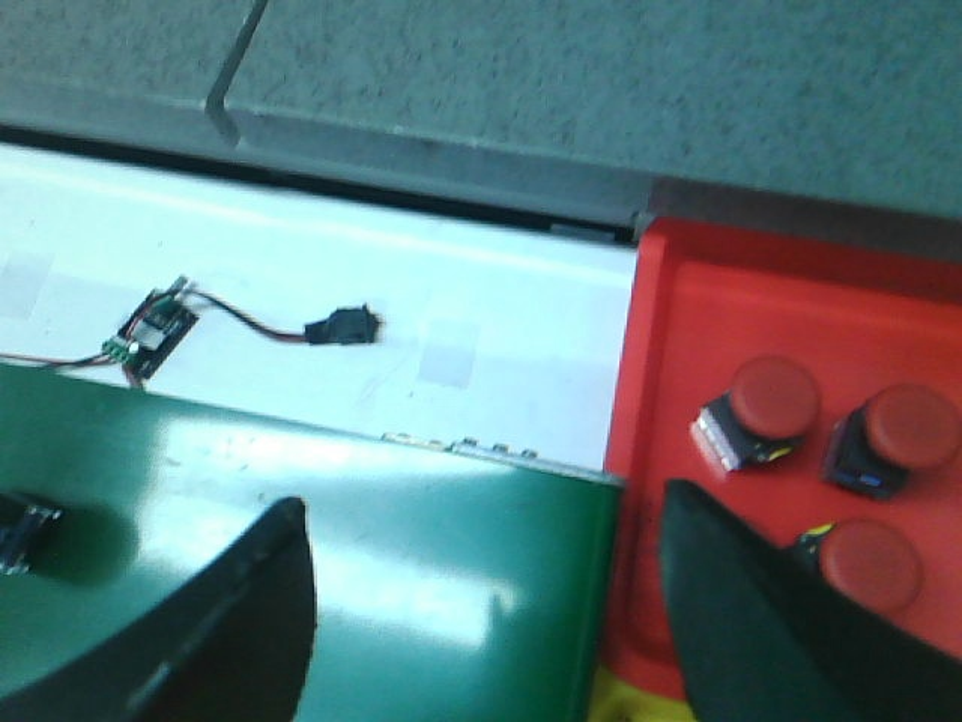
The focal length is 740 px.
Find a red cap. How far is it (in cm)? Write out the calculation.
Pixel: (773, 394)
Edge pixels: (774, 357), (774, 438)
Apparent span = 438 - 357 = 81 px
Actual span ≈ 3.6 cm
Distance from the camera = focal length · actual span / apparent span = 740 · 3.6 / 81 = 32.9 cm
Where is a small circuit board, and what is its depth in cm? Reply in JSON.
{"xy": [142, 345], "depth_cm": 43.3}
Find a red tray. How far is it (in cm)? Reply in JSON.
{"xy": [726, 297], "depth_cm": 42.3}
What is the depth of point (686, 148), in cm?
35.4
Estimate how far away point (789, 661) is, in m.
0.071
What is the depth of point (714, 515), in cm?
9.9
